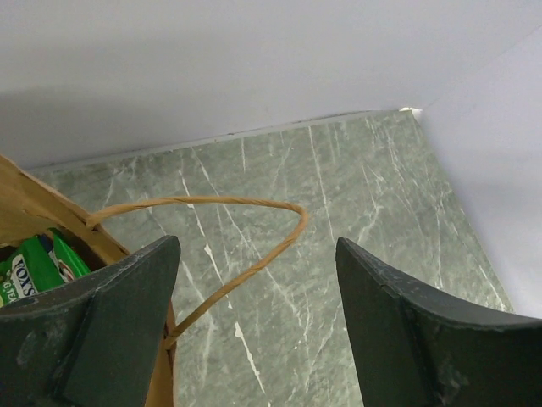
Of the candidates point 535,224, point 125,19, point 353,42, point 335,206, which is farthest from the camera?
point 535,224

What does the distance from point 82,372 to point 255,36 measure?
35.9 centimetres

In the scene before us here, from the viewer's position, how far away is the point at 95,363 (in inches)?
3.20

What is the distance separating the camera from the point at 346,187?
632 millimetres

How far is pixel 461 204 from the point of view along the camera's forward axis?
770 millimetres

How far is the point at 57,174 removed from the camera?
427mm

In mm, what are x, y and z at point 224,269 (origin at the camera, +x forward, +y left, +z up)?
(479, 66, -92)

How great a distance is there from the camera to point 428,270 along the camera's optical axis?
652mm

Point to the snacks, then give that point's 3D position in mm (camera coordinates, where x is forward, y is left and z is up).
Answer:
[38,267], at (297, 210, -56)

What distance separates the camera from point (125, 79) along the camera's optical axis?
0.342 meters

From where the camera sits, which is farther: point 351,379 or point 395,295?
point 351,379

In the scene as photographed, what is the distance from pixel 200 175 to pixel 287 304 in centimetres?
23.7

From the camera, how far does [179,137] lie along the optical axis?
504mm

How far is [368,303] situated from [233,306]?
0.390 m

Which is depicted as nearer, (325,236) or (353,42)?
(353,42)

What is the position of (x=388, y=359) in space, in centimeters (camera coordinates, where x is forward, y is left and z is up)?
(8.5, -3.0, -4.0)

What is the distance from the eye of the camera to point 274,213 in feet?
1.791

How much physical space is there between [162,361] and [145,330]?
46mm
